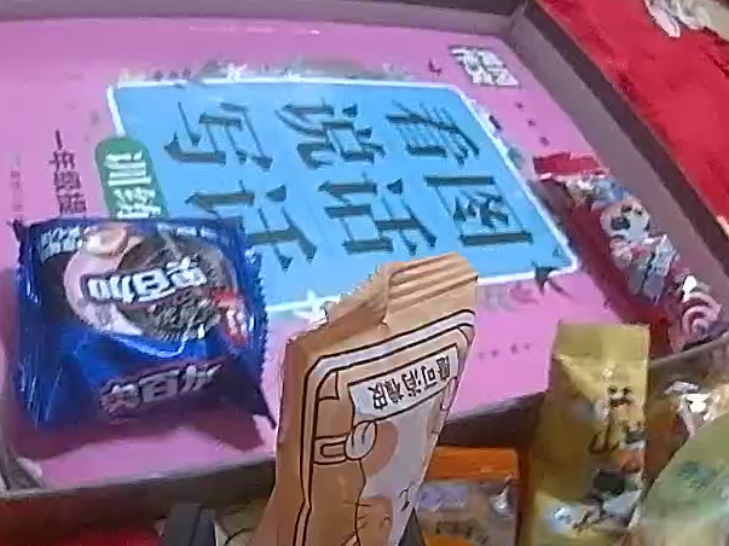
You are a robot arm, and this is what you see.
[request] A person facing toward the camera: which side of the red candy packet at [630, 251] is the tan snack packet at [358, 475] on for them, right or left?
[A] left
[B] right
[reply] B
[request] If the blue cookie packet at [134, 336] were picked up and set down right beside the tan snack packet at [358, 475], would it have moved mostly toward the camera or away from the camera?
[A] away from the camera
[B] toward the camera
[reply] B
[request] With x growing to the right, is centre_x minus the shallow box at [74, 505]'s x greater than zero?
[A] no
[B] yes
[reply] B
[request] If a sonar at the camera pinged, whose echo would come back last, the tan snack packet at [358, 475] or the red candy packet at [630, 251]?
[A] the red candy packet
[B] the tan snack packet
[reply] A
[request] In image coordinates where y increases downward, which object has the bigger y value: the blue cookie packet at [134, 336] or the red candy packet at [630, 251]?
[A] the blue cookie packet
[B] the red candy packet
[reply] A
[request] If the right half of the photo were blacked out, could you still see the blue cookie packet at [134, 336]?
[A] no
[B] yes
[reply] B
